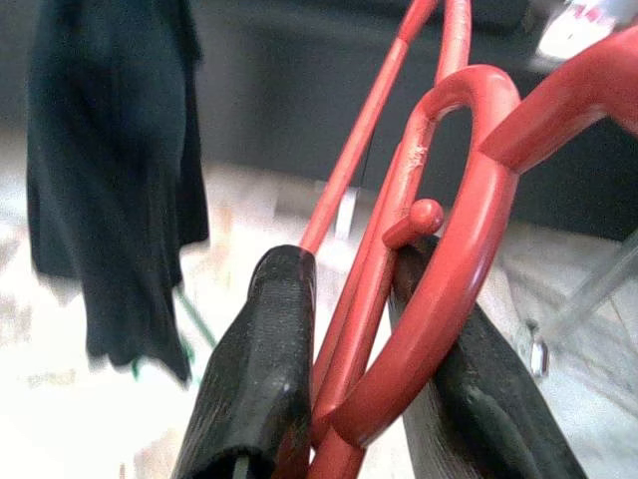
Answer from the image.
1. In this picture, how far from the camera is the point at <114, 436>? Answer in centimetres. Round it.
74 centimetres
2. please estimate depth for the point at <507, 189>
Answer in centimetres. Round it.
6 centimetres
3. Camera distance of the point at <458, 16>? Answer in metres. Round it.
0.12 metres
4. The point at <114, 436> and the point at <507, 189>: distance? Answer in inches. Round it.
34 inches
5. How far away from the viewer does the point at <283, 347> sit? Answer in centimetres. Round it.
6 centimetres
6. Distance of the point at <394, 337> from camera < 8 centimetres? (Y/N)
Y
